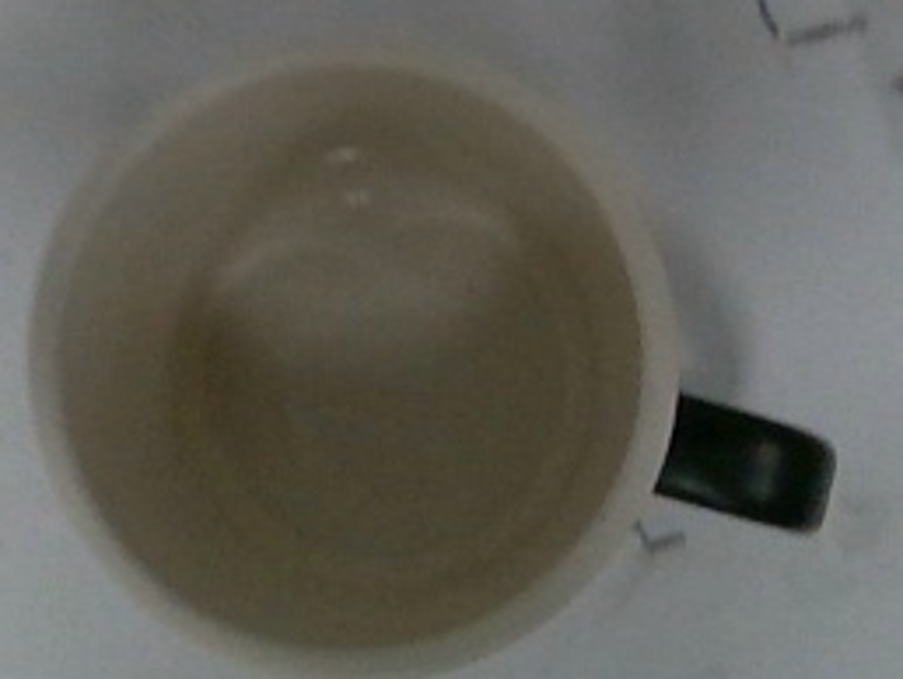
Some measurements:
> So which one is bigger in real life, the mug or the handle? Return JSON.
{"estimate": "mug"}
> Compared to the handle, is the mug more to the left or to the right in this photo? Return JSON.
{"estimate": "left"}
